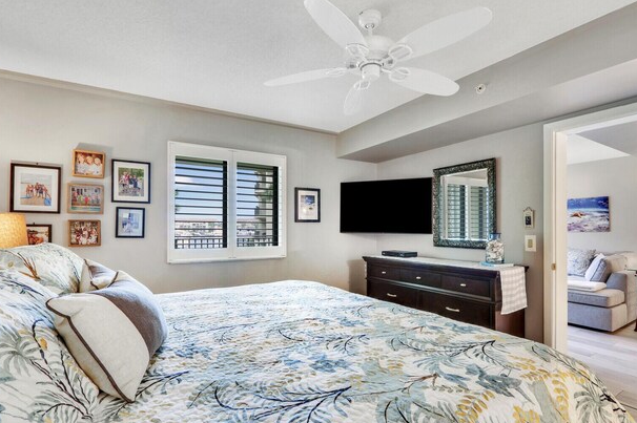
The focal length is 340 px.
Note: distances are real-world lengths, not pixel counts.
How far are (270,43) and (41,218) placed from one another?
245 centimetres

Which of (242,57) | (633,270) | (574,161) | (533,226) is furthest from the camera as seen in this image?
(574,161)

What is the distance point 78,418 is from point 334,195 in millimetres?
3942

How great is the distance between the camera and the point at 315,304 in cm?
205

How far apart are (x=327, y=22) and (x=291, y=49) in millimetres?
909

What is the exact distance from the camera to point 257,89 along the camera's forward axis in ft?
10.2

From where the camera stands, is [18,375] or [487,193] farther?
[487,193]

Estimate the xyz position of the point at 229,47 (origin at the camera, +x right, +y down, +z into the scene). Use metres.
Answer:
(-0.62, -1.15, 2.39)

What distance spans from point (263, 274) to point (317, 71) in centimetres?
255

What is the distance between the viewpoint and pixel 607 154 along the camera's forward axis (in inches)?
216

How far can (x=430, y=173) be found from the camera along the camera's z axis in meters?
4.10

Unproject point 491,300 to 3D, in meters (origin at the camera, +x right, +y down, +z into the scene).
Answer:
(1.49, 0.77, 2.89)

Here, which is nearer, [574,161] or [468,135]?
[468,135]

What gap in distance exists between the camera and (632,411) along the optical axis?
87.0 inches

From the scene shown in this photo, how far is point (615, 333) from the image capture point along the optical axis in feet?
12.7

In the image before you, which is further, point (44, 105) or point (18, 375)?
point (44, 105)

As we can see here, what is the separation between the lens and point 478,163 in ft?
11.5

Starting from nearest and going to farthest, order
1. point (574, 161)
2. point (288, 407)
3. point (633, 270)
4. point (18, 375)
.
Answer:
1. point (18, 375)
2. point (288, 407)
3. point (633, 270)
4. point (574, 161)

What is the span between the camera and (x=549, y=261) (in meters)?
2.89

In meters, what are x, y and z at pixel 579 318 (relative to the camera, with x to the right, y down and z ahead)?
(3.19, 1.31, 4.09)

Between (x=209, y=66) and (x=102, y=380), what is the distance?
2.39 meters

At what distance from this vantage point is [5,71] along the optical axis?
9.09ft

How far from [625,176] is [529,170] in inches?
154
